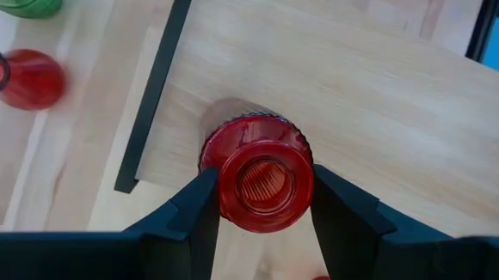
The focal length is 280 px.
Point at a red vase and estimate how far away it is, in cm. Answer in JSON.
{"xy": [256, 146], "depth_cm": 9.7}
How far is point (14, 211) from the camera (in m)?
0.338
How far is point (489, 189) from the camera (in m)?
0.276
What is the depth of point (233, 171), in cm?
9.8
